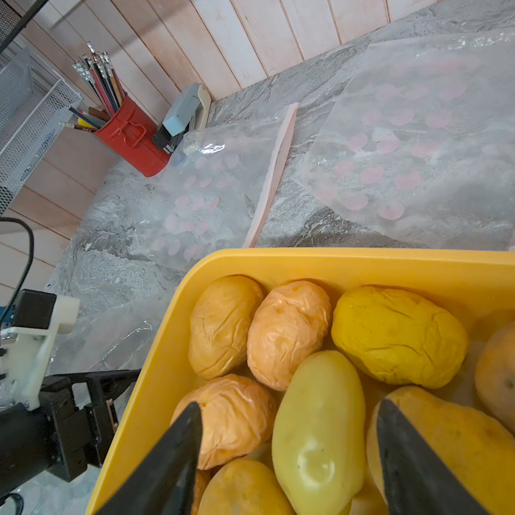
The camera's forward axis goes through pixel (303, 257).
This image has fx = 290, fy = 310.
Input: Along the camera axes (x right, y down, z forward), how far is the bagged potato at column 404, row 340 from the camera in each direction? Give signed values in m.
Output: (0.071, 0.051, 0.180)
